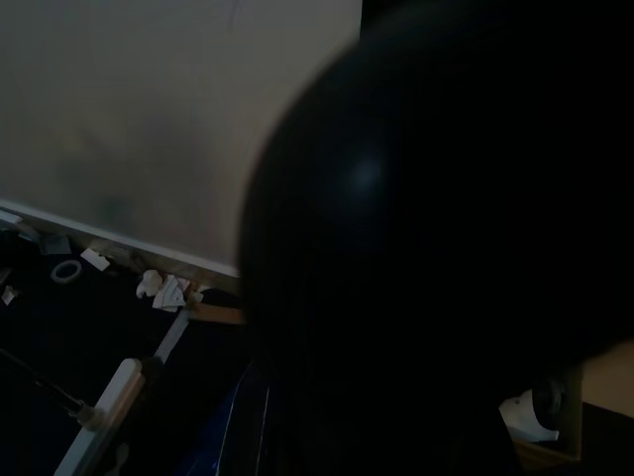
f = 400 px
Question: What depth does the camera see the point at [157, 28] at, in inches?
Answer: 15 in

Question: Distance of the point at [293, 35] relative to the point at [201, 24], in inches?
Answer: 3 in

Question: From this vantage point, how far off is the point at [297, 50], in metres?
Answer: 0.33 m

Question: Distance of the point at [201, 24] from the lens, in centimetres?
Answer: 35 cm

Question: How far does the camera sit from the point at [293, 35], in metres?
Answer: 0.32 m

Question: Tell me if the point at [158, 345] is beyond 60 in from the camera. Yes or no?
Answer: no

